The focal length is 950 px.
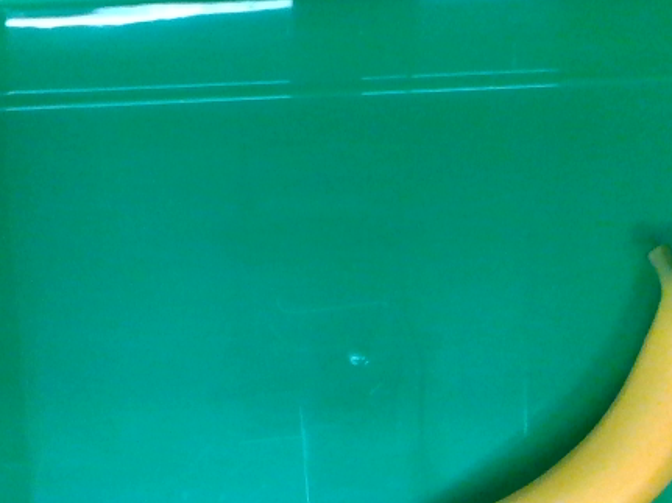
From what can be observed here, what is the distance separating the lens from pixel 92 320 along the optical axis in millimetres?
416

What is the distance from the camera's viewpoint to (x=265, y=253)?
0.416 metres

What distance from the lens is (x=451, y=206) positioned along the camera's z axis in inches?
16.41

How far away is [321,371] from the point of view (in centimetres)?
42.3

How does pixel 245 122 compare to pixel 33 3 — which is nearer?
pixel 33 3

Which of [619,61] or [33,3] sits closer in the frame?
[33,3]

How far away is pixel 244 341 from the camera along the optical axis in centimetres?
42.0

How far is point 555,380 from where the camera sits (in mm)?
426

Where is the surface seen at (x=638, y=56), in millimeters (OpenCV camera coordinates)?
(120, -77, 389)

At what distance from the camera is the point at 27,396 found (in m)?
0.417

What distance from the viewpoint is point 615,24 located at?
1.129ft

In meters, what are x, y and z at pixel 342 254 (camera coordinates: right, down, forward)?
(0.003, 0.001, 0.418)

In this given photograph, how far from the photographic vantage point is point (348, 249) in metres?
0.418

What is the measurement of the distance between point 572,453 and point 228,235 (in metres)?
0.174

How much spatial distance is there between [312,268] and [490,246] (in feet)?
0.255

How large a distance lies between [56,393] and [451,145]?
0.205 meters

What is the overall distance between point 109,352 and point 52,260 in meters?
0.048

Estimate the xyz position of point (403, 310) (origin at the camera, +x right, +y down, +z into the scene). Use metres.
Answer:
(0.029, 0.026, 0.421)

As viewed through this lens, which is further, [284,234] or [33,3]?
[284,234]

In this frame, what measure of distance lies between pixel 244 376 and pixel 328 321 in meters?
0.045

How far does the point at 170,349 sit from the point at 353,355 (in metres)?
0.081
